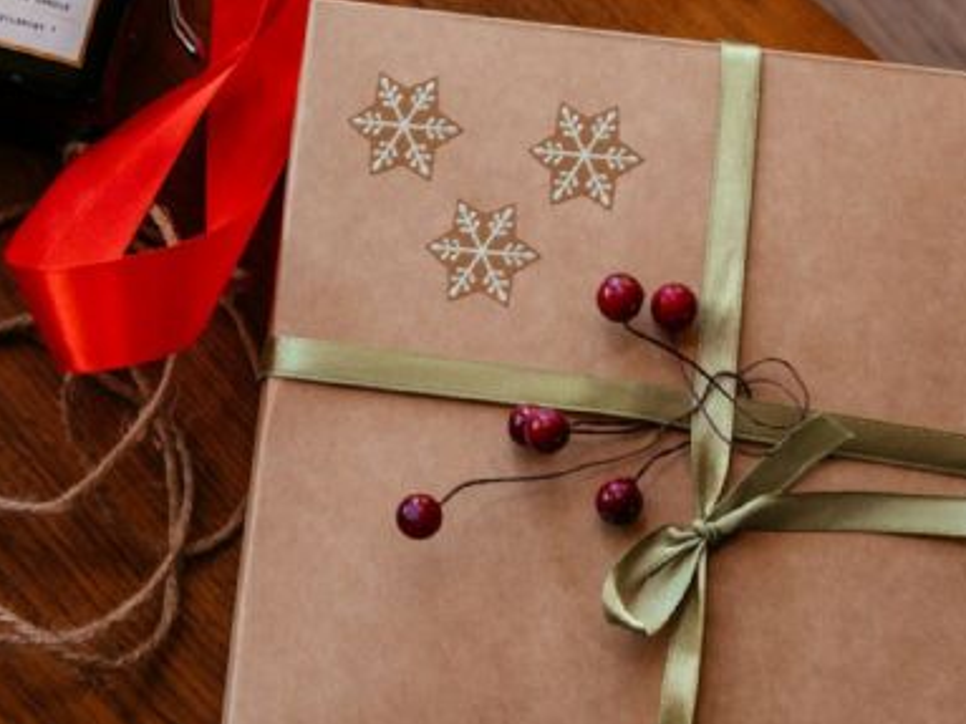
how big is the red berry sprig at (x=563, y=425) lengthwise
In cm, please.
That's around 9.8 cm.
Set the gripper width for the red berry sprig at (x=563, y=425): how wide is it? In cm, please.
I'd say 5.6 cm.
